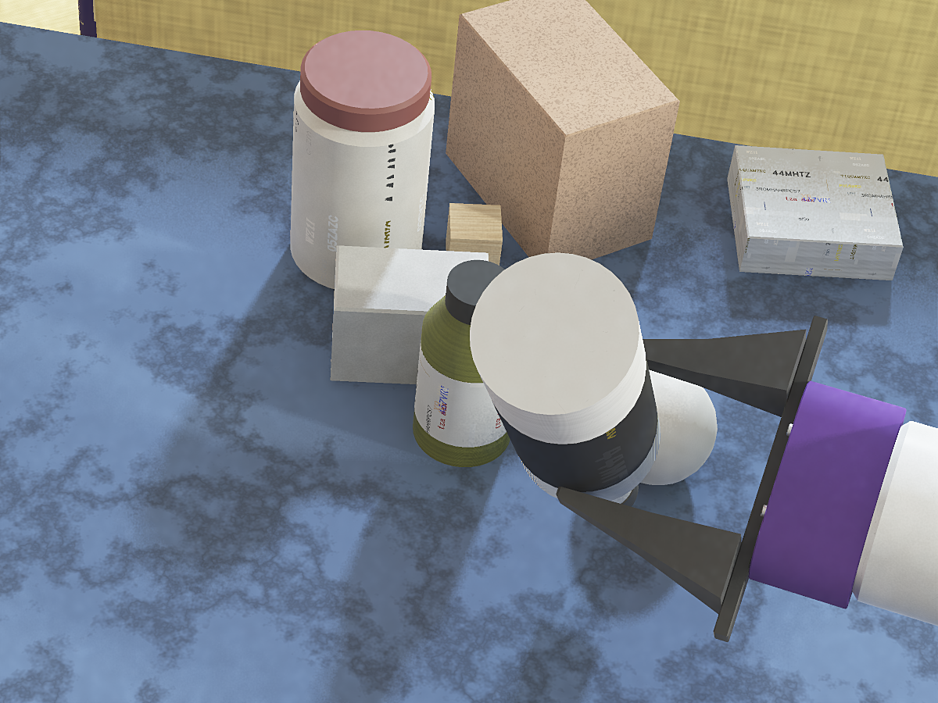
**Question:** nearer the camera? the box seen at 813,213 or the surface at 682,69
**Answer:** The box seen at 813,213.

**Question:** Estimate the distance between the camera and the bottle seen at 453,378. In meters, please.
**Answer:** Around 0.942 m.

**Question:** How far does the bottle seen at 453,378 sit from the block seen at 385,309, in meters?
**Answer:** Around 0.061 m.

**Question:** Which has more distance from the camera: the surface at 685,127 or the surface at 452,153?
**Answer:** The surface at 685,127.

